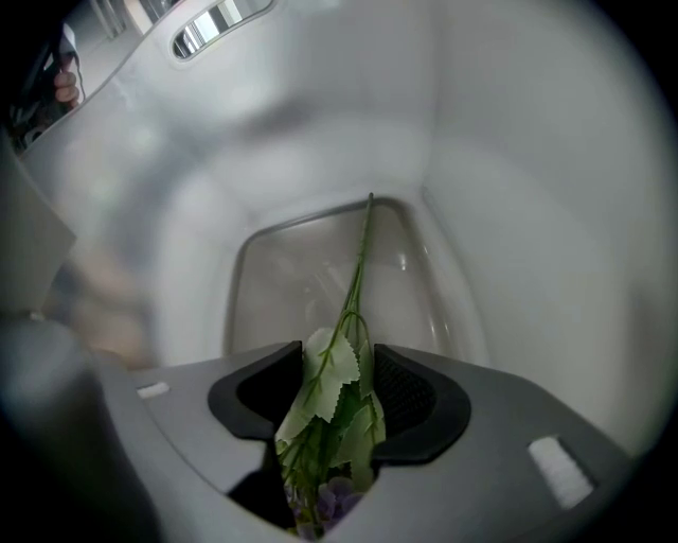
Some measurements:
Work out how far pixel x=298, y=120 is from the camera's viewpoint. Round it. Around 0.18 m.
